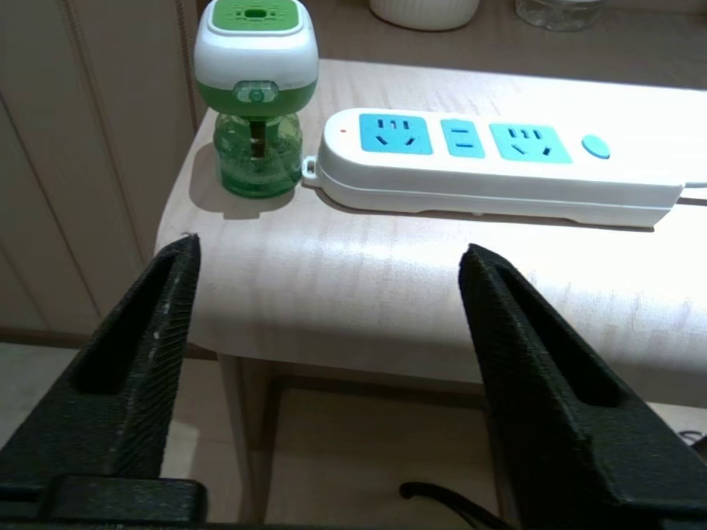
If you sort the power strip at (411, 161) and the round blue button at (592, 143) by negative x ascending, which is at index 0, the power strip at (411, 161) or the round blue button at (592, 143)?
the round blue button

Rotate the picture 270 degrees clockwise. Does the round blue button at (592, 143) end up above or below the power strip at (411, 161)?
above

